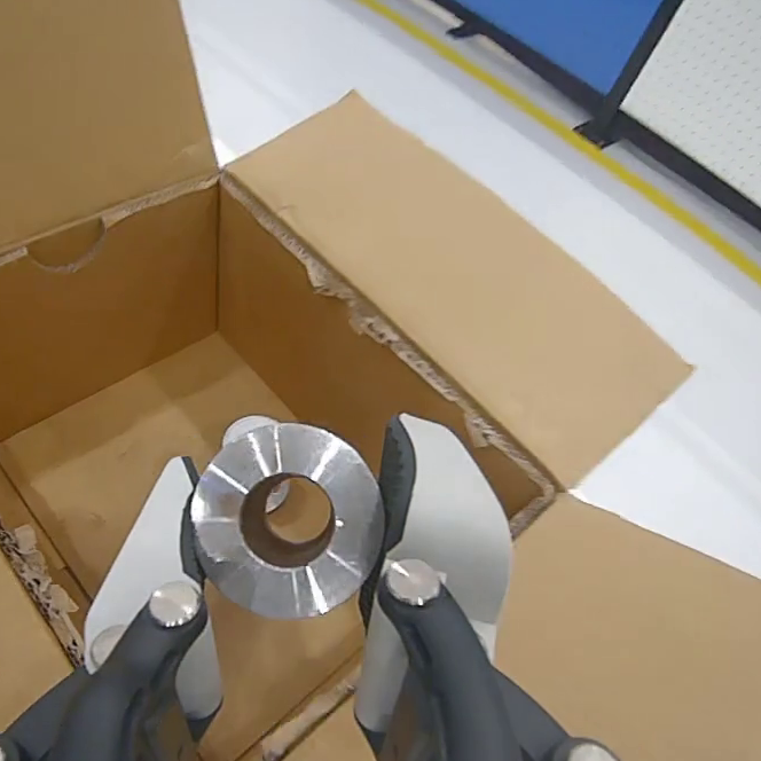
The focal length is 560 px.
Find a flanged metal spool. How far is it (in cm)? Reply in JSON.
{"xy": [267, 574], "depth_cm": 10.3}
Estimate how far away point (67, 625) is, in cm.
23.1
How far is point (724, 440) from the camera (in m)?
1.405
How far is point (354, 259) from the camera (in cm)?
35.0
